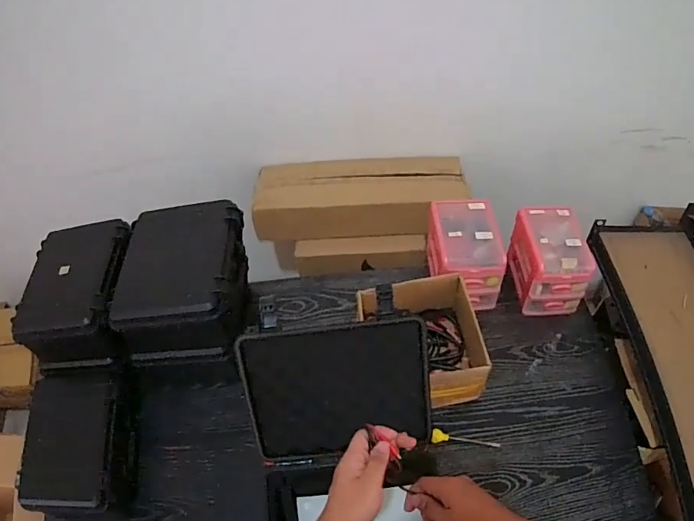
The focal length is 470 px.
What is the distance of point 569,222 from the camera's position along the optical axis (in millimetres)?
926

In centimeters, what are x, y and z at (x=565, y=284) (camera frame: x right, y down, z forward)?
(44.4, 4.2, 88.9)

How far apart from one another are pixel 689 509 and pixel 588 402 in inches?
12.29

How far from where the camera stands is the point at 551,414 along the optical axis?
81.4 centimetres

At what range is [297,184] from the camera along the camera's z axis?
4.262 feet

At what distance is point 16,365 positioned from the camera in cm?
150.7

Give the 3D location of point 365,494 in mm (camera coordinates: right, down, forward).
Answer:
(18, 256, 474)

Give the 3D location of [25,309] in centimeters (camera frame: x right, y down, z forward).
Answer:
(-64.6, 7.6, 78.1)

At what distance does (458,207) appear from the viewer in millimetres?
1030

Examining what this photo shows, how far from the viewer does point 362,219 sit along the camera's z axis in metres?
1.219

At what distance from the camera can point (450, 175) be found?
1269mm

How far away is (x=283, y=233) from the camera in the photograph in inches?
50.76

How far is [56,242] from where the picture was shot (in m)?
0.856
